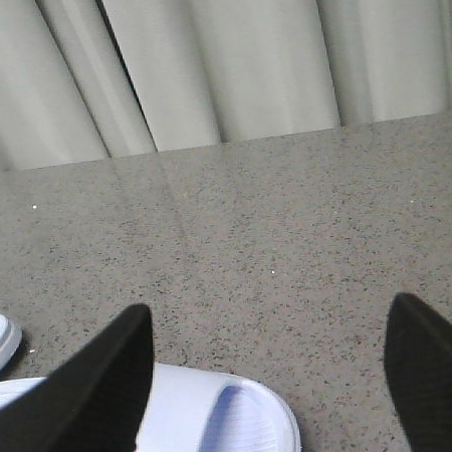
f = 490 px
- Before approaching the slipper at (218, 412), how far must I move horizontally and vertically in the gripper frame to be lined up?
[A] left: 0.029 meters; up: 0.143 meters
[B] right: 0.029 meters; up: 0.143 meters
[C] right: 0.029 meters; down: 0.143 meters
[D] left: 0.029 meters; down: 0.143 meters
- [D] left: 0.029 meters; down: 0.143 meters
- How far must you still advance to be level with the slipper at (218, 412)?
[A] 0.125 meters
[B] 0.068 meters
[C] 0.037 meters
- [A] 0.125 meters
